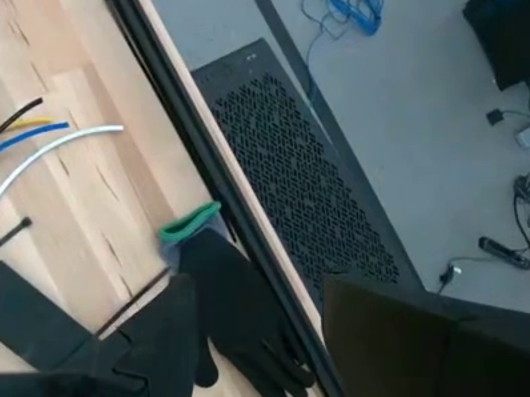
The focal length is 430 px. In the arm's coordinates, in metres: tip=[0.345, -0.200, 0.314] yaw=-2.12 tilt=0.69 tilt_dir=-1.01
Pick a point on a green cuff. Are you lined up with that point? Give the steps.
Green cuff: pixel (191, 223)
Where the gripper would land if lowered straight down: (109, 312)
Gap right in the picture ≈ 0.069 m
Gap up in the picture ≈ 0.086 m
Picture right, in the arm's axes = (cos(yaw), sin(yaw)) = (cos(-2.12), sin(-2.12)) = (-0.522, -0.853)
Picture up, in the arm's axes = (-sin(yaw), cos(yaw)) = (0.853, -0.522)
Move = gap right · picture right + gap up · picture up = 0.069 · (-0.522, -0.853) + 0.086 · (0.853, -0.522) = (0.037, -0.104) m
Goal = tip + move = (0.345, -0.200) + (0.037, -0.104) = (0.382, -0.304) m
Distance to move = √(0.037² + (-0.104)²) = 0.110 m
Lined up (within 0.02 m)? 0.110 ≥ 0.02, so no
